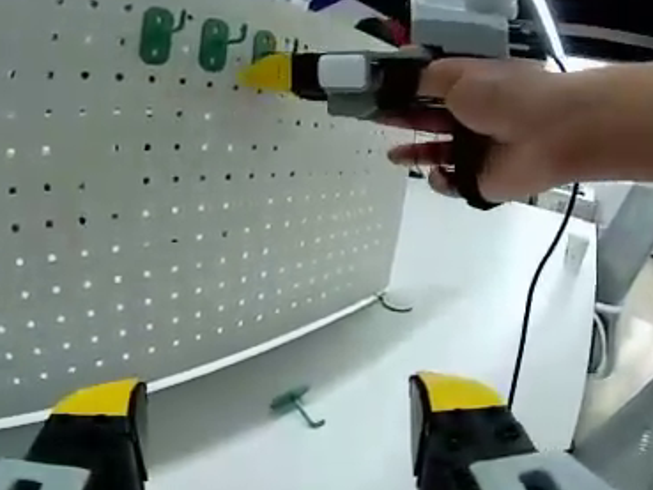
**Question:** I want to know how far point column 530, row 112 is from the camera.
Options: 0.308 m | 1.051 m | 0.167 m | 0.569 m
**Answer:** 0.167 m

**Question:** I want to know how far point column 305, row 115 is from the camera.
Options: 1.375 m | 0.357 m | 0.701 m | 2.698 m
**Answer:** 0.357 m

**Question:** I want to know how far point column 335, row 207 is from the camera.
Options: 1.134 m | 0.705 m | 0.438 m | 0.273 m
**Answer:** 0.438 m

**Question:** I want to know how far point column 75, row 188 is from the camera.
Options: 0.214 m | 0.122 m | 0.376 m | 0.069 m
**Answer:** 0.214 m

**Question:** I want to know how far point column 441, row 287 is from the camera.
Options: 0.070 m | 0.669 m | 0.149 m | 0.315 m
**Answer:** 0.669 m

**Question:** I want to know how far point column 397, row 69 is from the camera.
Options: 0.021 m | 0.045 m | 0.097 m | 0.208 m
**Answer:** 0.208 m

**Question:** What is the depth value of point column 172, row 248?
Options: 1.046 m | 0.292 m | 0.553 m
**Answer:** 0.292 m

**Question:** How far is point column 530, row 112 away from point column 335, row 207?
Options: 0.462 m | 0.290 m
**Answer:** 0.290 m

